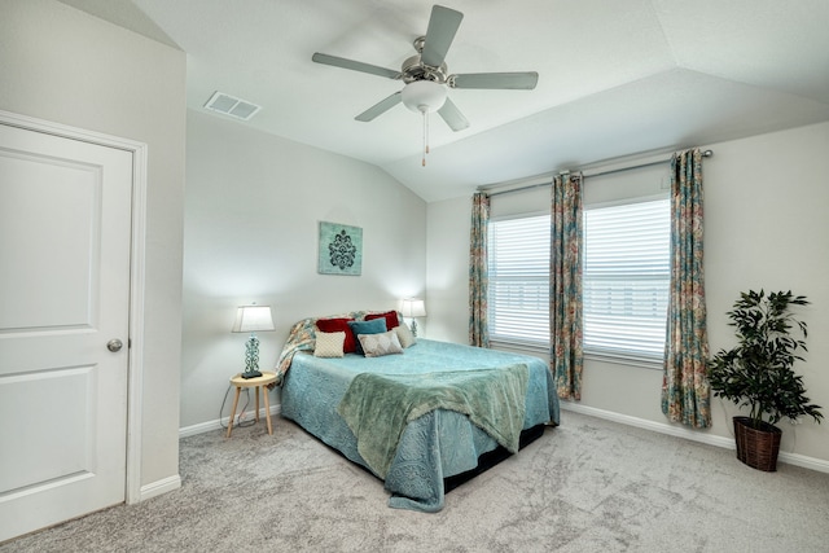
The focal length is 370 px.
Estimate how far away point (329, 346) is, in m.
3.56
